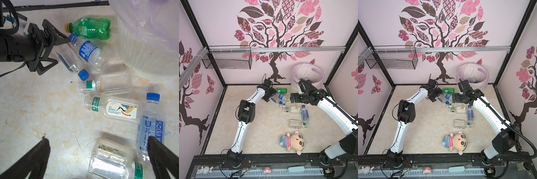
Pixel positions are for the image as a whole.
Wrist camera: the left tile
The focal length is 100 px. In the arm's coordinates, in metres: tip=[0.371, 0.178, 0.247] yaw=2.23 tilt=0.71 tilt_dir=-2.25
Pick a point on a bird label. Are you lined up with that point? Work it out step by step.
Bird label: at (120, 110)
Going straight down, the gripper lands at: (110, 120)
Offset right in the image ~ 0.028 m
Offset up in the image ~ 0.024 m
Image right, in the arm's axes = (cos(yaw), sin(yaw)) = (cos(2.23), sin(2.23)) = (-0.612, 0.790)
Image up, in the arm's axes = (-sin(yaw), cos(yaw)) = (-0.790, -0.612)
Move = offset right * image right + offset up * image up = 0.028 * (-0.612, 0.790) + 0.024 * (-0.790, -0.612) = (-0.036, 0.007) m
Target = tip + move = (0.371, 0.178) + (-0.036, 0.007) = (0.335, 0.185) m
Length of the move = sqrt((-0.036)**2 + 0.007**2) = 0.037 m
Lined up (within 0.02 m)? 0.037 >= 0.02, so no
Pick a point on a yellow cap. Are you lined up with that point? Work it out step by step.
Yellow cap: at (67, 28)
Going straight down, the gripper lands at: (110, 120)
Offset right in the image ~ -0.142 m
Offset up in the image ~ 0.291 m
Image right, in the arm's axes = (cos(yaw), sin(yaw)) = (cos(2.23), sin(2.23)) = (-0.612, 0.790)
Image up, in the arm's axes = (-sin(yaw), cos(yaw)) = (-0.790, -0.612)
Move = offset right * image right + offset up * image up = -0.142 * (-0.612, 0.790) + 0.291 * (-0.790, -0.612) = (-0.143, -0.290) m
Target = tip + move = (0.371, 0.178) + (-0.143, -0.290) = (0.228, -0.112) m
Length of the move = sqrt((-0.143)**2 + (-0.290)**2) = 0.323 m
Lined up (within 0.02 m)? 0.323 >= 0.02, so no
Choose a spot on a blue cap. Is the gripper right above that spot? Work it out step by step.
Blue cap: at (83, 75)
Going straight down, the gripper lands at: (110, 120)
Offset right in the image ~ -0.080 m
Offset up in the image ~ 0.127 m
Image right, in the arm's axes = (cos(yaw), sin(yaw)) = (cos(2.23), sin(2.23)) = (-0.612, 0.790)
Image up, in the arm's axes = (-sin(yaw), cos(yaw)) = (-0.790, -0.612)
Move = offset right * image right + offset up * image up = -0.080 * (-0.612, 0.790) + 0.127 * (-0.790, -0.612) = (-0.051, -0.141) m
Target = tip + move = (0.371, 0.178) + (-0.051, -0.141) = (0.320, 0.037) m
Length of the move = sqrt((-0.051)**2 + (-0.141)**2) = 0.150 m
Lined up (within 0.02 m)? 0.150 >= 0.02, so no
